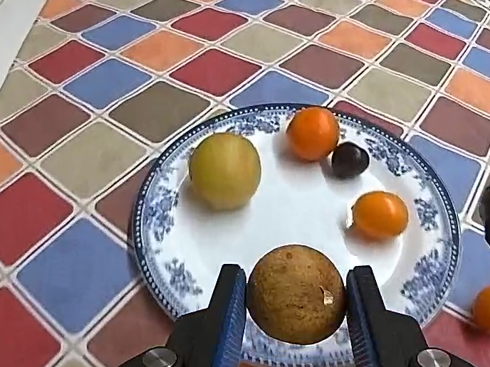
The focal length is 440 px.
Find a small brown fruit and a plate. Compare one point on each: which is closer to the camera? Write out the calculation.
Small brown fruit: at (294, 299), depth: about 10.9 cm
Plate: at (184, 241), depth: about 26.5 cm
Compare the depths: 10.9 < 26.5
Answer: small brown fruit
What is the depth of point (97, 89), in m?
0.38
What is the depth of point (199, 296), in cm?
23.7
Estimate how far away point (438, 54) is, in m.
0.48
